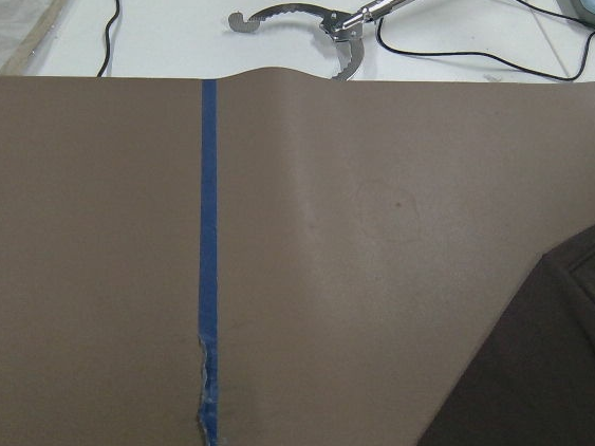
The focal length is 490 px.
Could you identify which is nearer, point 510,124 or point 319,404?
point 319,404

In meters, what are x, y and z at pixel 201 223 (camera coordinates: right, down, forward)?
(-0.058, 0.000, 0.296)

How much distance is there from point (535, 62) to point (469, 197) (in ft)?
1.177

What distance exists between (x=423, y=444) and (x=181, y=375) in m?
0.124

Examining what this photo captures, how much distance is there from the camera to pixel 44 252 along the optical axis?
10.87 inches

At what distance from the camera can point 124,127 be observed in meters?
0.332

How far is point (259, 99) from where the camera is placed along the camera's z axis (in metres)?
0.357

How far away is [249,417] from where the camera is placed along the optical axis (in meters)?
0.237

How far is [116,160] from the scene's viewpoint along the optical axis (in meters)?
0.316

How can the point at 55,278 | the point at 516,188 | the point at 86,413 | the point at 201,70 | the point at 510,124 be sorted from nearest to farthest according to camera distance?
the point at 86,413, the point at 55,278, the point at 516,188, the point at 510,124, the point at 201,70

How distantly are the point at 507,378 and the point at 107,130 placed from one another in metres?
0.288

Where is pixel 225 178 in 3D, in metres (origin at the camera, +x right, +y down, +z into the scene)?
(-0.046, -0.029, 0.316)

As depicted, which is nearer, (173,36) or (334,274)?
(334,274)

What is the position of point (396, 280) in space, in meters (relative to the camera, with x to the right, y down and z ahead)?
(0.058, 0.034, 0.287)

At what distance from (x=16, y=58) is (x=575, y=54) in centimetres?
63.3

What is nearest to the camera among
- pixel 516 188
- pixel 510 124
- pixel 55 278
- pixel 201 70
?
pixel 55 278

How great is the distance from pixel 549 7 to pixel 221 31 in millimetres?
433

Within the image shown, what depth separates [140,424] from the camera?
231 millimetres

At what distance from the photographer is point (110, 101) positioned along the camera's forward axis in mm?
343

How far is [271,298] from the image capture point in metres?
0.273

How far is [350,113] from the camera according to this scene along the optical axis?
0.359 metres

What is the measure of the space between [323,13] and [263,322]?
16.50 inches

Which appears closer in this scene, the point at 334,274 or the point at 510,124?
the point at 334,274
